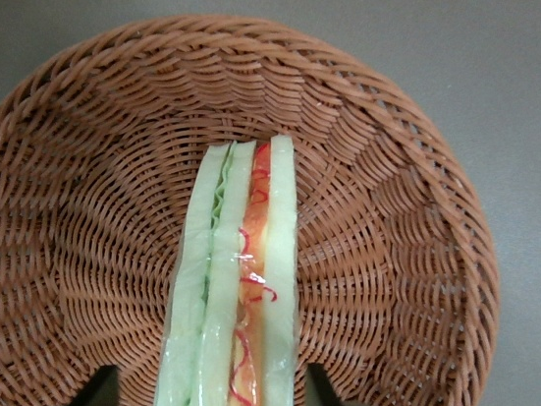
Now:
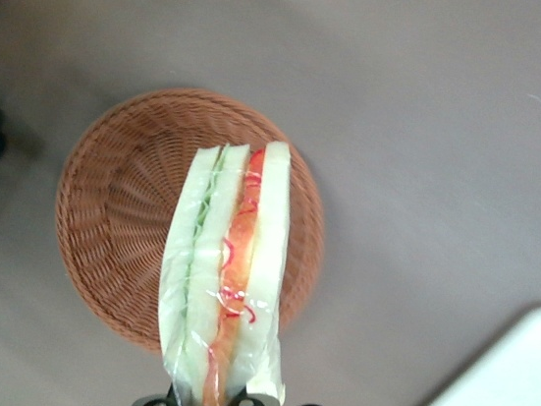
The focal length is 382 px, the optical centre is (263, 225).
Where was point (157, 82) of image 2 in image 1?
[160, 15]
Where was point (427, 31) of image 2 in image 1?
out of view
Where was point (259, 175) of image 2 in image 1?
moved
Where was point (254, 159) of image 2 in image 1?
moved
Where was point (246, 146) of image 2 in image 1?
moved
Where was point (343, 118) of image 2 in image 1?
[519, 107]
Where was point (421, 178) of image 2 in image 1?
out of view
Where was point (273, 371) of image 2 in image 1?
moved
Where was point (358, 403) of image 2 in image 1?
out of view
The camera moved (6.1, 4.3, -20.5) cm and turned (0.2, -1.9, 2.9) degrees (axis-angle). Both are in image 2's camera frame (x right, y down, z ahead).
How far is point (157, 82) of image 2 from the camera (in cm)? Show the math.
In image 1: (160, 15)
Lens distortion: small
With the camera's turn undone = (160, 15) rotated by (-0.2, 1.9, -2.9) degrees = (163, 24)
Shift in y = 24 - 82 = -58 px
Pixels from centre = 24 - 225 = -201 px
Depth = (focal length * move down - pixels from centre * move ahead) / shift = (382 * 4.3 - (-201) * (-20.5)) / (-58) = (1642.6 - 4120.5) / (-58) = -2477.9 / (-58) = 42.7 cm
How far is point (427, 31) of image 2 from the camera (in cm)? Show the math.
In image 1: out of view, so can't triangulate
Depth by eye ≈ 38.8 cm
